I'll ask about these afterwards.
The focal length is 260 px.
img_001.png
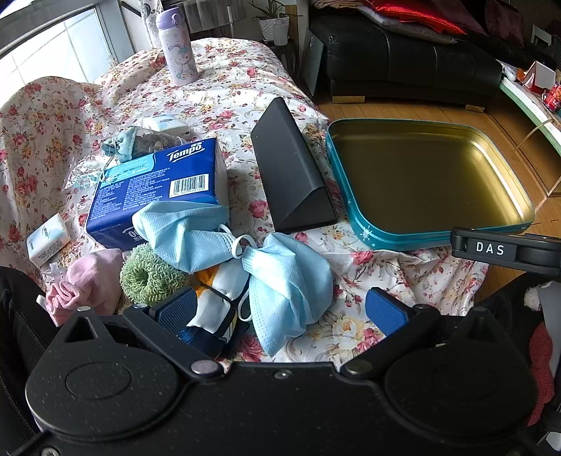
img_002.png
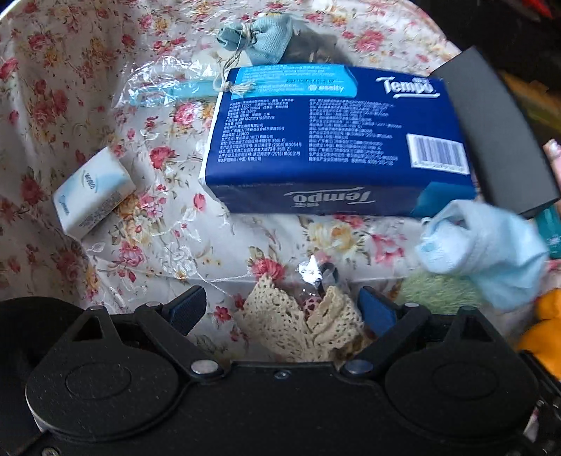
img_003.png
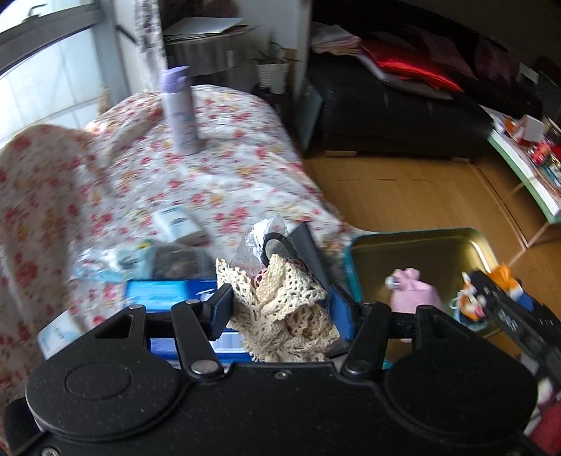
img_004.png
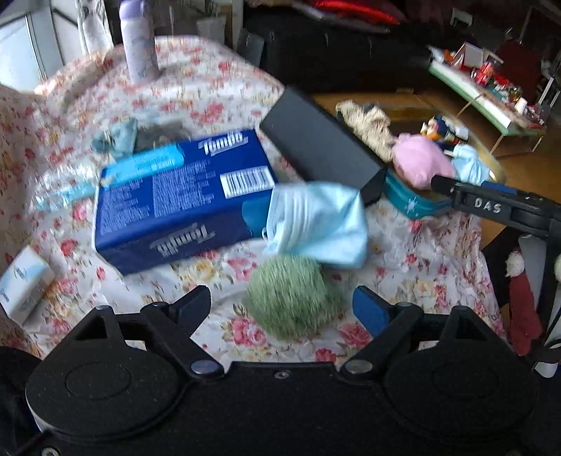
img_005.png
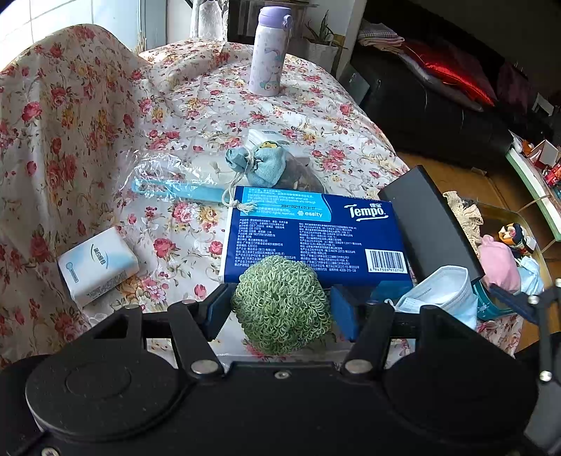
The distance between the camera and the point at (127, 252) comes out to 20 cm.
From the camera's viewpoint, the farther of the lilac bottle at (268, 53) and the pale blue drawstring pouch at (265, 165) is the lilac bottle.
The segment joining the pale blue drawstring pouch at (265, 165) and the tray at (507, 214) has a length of 48 cm.
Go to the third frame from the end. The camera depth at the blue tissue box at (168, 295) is 25 cm.
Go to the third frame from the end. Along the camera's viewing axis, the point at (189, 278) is 28 cm out.
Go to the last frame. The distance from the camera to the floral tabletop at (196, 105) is 40 cm.
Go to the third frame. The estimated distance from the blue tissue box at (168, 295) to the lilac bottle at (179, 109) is 34 cm.
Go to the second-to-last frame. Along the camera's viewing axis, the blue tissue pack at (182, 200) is 18 cm out.
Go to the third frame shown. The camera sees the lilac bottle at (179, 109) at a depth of 42 cm.
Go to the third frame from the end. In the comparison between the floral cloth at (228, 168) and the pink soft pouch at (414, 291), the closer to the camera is the pink soft pouch.
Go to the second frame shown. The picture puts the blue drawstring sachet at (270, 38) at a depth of 14 cm.
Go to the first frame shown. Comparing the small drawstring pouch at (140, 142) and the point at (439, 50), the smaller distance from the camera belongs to the small drawstring pouch at (140, 142).
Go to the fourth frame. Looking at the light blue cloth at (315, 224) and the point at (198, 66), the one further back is the point at (198, 66).
